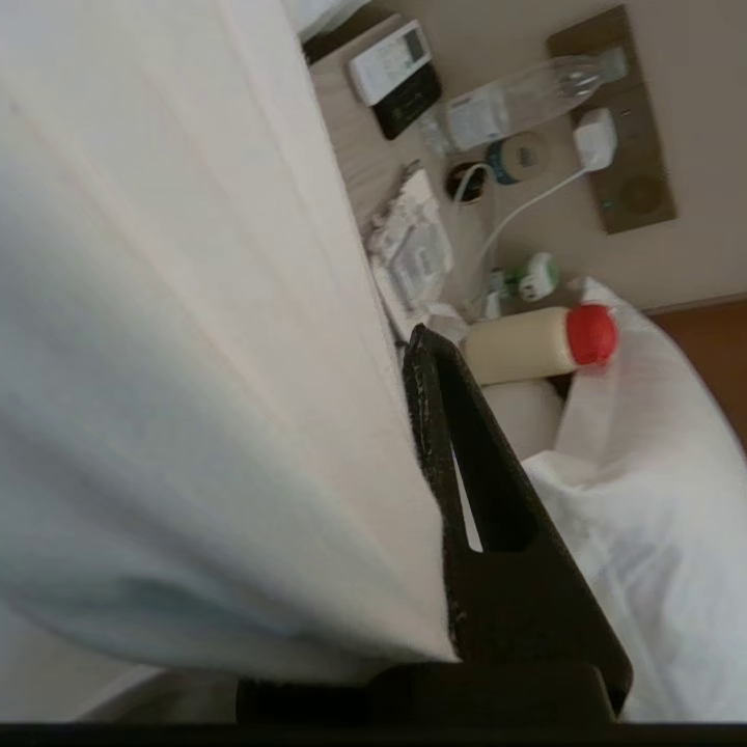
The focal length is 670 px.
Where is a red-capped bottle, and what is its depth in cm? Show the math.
Location: (542, 342)
Edges: (534, 311), (548, 378)
Size in the image = sqrt((548 - 534)^2 + (378 - 311)^2) = 68 px
Real size: about 8.4 cm
Distance = focal length * real size / size in the image = 670 * 8.4 / 68 = 82.8 cm
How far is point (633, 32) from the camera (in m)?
0.78
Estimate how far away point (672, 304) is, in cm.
93.0
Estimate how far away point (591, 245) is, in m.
0.94
